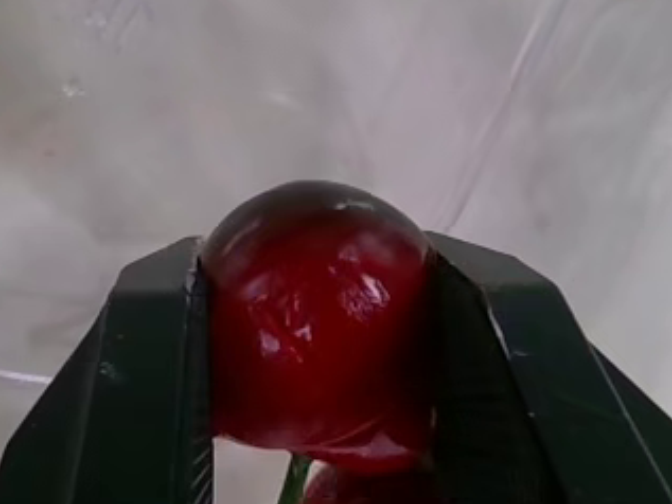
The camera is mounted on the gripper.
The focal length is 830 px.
Prompt: Check which of the surface at (242, 20) and the surface at (107, 394) is farther from the camera.
A) the surface at (242, 20)
B) the surface at (107, 394)
Response: A

Prompt: Depth check: is the surface at (520, 24) in front of the surface at (96, 473) from the camera's point of view?
A) Yes
B) No
Response: B

Prompt: At what distance from the camera does the surface at (581, 128) appear?
A) 85 mm
B) 165 mm
Response: B

